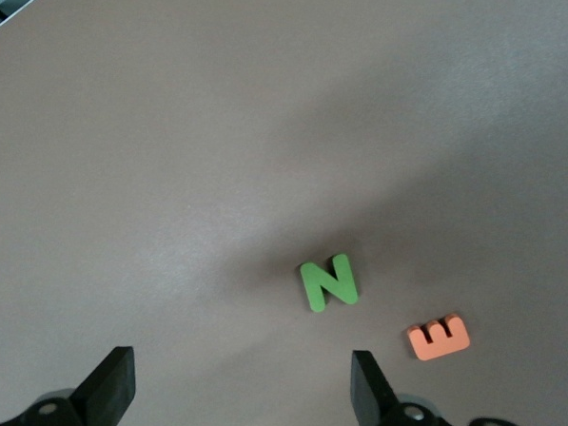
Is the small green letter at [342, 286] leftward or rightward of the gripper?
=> From what I can see, right.
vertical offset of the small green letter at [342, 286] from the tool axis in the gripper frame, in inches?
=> Move the gripper 0.8 in up.
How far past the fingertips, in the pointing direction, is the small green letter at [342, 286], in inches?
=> 2.5 in or so.
